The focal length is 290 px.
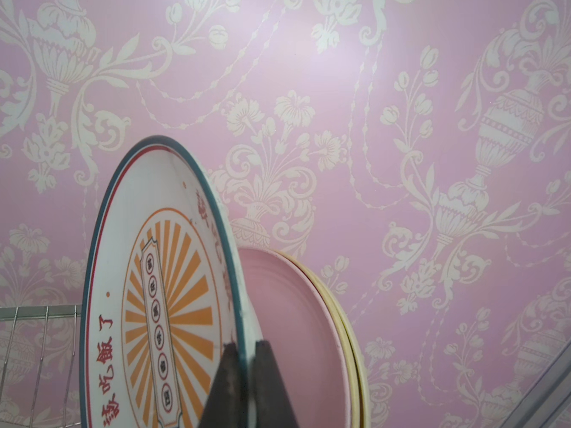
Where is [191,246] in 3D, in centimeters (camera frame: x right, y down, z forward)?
(-4.5, 1.4, 13.3)

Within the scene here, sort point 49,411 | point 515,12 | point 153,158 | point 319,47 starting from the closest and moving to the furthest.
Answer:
1. point 153,158
2. point 319,47
3. point 515,12
4. point 49,411

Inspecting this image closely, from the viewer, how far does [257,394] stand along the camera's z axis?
72 mm

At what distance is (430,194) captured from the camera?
437 mm

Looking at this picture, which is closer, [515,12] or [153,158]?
[153,158]

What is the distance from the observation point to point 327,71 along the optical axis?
0.354 m

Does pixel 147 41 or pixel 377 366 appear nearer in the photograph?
pixel 147 41

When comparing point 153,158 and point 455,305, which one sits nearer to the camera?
point 153,158

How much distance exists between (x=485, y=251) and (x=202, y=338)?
491 millimetres

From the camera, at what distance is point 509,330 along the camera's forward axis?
1.814 ft

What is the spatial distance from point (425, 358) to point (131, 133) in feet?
1.892

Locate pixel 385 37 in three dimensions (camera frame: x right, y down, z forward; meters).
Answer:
(0.118, -0.200, 0.354)

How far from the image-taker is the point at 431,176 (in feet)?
1.404

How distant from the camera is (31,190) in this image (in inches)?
12.93

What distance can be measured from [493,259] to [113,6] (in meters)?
0.617

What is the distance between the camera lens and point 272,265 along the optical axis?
259 mm

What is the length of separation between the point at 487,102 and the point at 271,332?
387 millimetres

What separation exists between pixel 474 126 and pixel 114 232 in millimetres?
448

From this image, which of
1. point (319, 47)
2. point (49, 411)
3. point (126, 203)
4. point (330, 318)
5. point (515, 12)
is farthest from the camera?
point (49, 411)

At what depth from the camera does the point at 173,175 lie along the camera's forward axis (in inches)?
5.49

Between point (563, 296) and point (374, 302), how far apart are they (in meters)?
0.315

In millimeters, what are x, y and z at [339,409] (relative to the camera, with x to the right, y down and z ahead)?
(32, 115, 196)

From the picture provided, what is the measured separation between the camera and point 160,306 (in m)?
0.149
